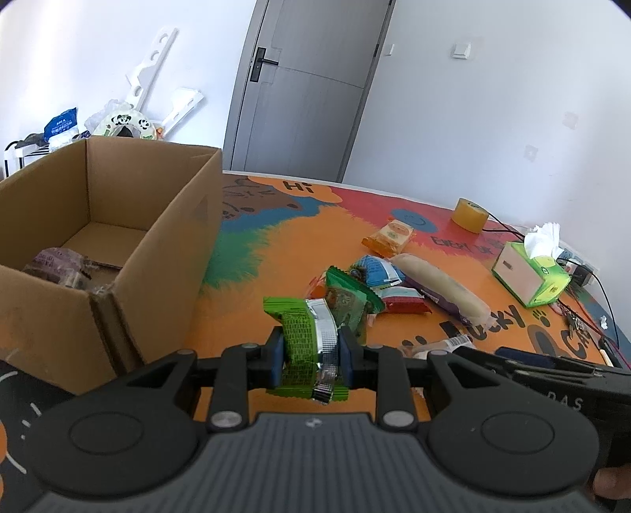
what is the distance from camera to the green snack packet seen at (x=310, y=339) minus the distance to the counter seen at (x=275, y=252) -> -18 cm
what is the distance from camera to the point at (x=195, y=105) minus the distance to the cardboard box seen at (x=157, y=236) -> 132 cm
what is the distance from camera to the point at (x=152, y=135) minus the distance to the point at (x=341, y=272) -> 103 cm
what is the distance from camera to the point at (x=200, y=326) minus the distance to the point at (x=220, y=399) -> 14 cm
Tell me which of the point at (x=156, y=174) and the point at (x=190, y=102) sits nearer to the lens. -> the point at (x=156, y=174)
